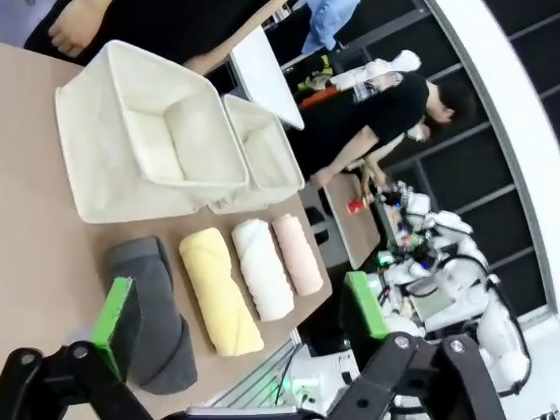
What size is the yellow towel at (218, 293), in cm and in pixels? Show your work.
Real span ≈ 21.2 cm
Edges: (196, 233), (242, 354)
Span in the image = sqrt((242 - 196)^2 + (354 - 233)^2) = 129 px
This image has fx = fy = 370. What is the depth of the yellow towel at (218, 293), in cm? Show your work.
Depth = focal length * real span / span in the image = 370 * 21.2 / 129 = 60.8 cm
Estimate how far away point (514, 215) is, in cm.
353.7
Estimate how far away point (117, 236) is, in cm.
51.2
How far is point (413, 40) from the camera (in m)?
4.48
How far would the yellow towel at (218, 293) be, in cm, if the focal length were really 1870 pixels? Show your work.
Depth = focal length * real span / span in the image = 1870 * 21.2 / 129 = 307.3 cm
